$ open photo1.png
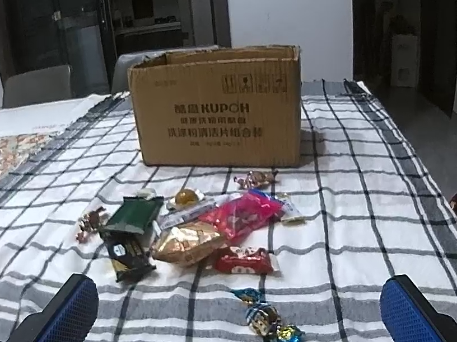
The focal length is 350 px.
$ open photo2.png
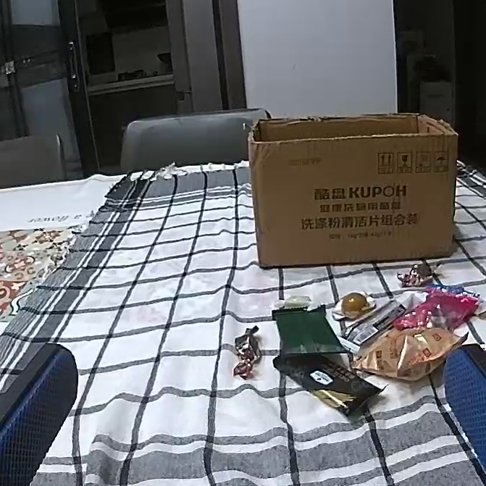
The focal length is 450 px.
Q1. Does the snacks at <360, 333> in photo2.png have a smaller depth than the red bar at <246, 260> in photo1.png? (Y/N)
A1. N

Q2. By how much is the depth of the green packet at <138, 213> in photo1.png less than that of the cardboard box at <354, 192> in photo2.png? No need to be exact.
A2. 10 centimeters

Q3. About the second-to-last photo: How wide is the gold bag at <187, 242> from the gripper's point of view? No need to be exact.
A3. 4 centimeters

